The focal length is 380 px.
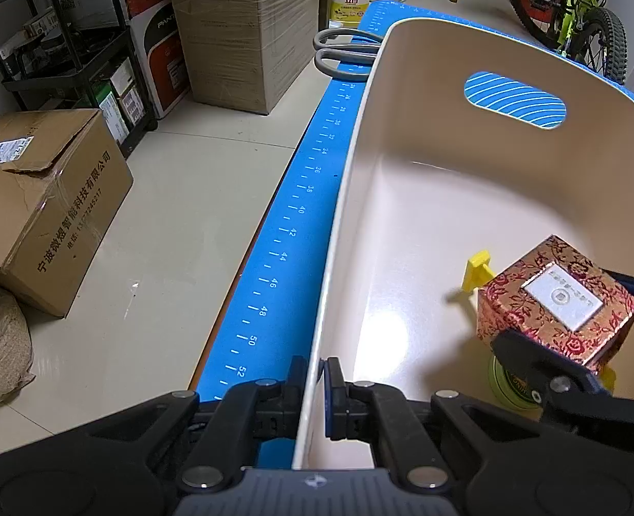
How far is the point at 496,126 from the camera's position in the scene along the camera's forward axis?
25.2 centimetres

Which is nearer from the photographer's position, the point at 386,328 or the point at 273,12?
the point at 386,328

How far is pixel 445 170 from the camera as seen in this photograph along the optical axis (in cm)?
28.6

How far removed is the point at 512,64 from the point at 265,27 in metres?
0.731

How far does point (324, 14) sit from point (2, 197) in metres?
1.071

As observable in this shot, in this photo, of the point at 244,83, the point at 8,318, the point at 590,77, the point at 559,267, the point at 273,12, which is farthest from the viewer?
the point at 244,83

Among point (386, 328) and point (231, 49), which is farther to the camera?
point (231, 49)

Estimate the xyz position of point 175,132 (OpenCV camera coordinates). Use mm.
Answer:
(-380, -340, 950)

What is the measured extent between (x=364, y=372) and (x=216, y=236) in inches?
25.32

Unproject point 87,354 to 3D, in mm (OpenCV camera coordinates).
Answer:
(-459, 187, 649)

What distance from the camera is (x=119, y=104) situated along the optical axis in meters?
0.802

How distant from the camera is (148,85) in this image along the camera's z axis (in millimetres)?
864

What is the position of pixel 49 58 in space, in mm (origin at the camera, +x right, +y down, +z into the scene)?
(-620, -472, 637)

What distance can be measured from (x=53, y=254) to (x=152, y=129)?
48.8cm

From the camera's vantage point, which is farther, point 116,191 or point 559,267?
point 116,191

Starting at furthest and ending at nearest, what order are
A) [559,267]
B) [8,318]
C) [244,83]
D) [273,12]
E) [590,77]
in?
[244,83]
[273,12]
[8,318]
[590,77]
[559,267]

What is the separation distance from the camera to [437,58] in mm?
220

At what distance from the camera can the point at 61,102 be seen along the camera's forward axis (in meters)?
0.745

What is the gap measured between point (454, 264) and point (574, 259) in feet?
0.342

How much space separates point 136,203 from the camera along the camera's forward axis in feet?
2.724

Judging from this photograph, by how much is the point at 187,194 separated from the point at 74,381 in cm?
48.6

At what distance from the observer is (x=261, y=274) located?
0.237 m

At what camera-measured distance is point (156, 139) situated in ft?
3.077
